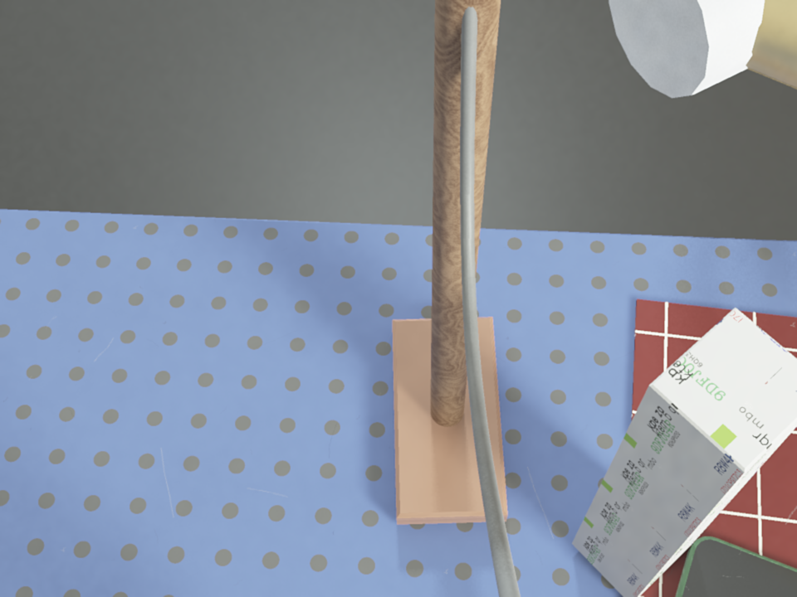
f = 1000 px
**Question:** How much distance separates the camera from the box at pixel 689,452? In centimeters, please. Roughly is fine. Answer in JSON.
**Answer:** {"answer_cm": 34}

**Question:** Need depth of point 627,594 from the camera. In centimeters, please. Roughly is fine. Answer in JSON.
**Answer:** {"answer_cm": 48}

**Question:** How far apart are point 627,594 and the box at pixel 689,452 in real space, point to point? In centimeters, please. Roughly is fine. Answer in JSON.
**Answer:** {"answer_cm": 17}

**Question:** Tell me how far into the scene point 481,196 sits, measured from the camera. In centimeters, please. Roughly is fine. Answer in JSON.
**Answer:** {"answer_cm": 34}

**Question:** Determine whether point 698,81 is positioned farther from the camera than point 209,97. Answer in JSON.
**Answer:** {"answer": false}

**Question:** distance from camera to point 435,252? In centimeters, please. Roughly is fine. Answer in JSON.
**Answer:** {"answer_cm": 38}

